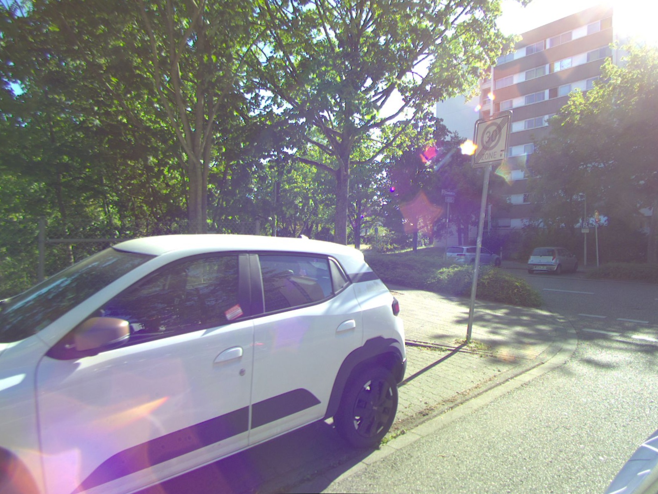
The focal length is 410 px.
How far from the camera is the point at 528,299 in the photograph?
32.3 feet

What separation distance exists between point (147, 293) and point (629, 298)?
12.5 meters

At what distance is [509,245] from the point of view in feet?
129

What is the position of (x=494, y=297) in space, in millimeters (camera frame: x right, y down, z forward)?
(4167, 1218, 10330)

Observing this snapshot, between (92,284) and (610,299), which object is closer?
(92,284)

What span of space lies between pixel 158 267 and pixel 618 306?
35.5ft

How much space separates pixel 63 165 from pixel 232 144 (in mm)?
2835

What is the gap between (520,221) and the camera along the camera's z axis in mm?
50350

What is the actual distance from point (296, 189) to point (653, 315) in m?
39.0

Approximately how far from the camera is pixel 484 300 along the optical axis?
9.98 meters

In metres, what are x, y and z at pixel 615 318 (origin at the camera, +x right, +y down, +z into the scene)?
(5.63, 1.35, 8.05)

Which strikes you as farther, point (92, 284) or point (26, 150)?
point (26, 150)

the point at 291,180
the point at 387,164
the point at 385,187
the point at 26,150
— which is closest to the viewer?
the point at 26,150

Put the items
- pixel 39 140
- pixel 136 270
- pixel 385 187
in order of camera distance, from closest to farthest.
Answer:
pixel 136 270
pixel 39 140
pixel 385 187

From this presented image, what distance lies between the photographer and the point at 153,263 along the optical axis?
2156 mm

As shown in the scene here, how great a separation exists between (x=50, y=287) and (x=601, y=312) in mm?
10130

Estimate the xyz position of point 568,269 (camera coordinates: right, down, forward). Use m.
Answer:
(14.15, 1.29, 24.18)

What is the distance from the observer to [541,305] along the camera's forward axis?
31.0ft

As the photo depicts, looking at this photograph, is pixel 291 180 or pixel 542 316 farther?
pixel 291 180

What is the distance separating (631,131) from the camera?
17.1 meters

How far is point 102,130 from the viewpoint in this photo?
21.9 feet

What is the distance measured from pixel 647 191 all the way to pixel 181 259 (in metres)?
25.9

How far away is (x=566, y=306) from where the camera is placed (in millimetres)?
9686
